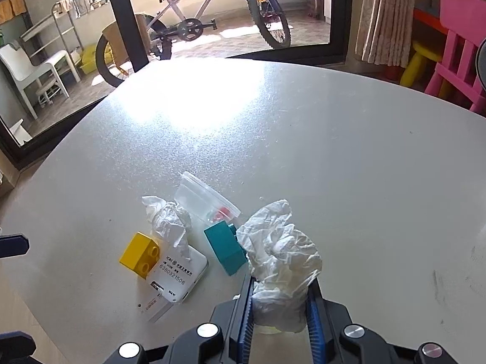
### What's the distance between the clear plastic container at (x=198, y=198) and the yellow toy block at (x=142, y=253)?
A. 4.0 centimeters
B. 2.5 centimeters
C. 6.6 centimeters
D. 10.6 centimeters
C

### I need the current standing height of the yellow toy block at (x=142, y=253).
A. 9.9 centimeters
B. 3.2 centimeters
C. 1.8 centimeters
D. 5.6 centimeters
B

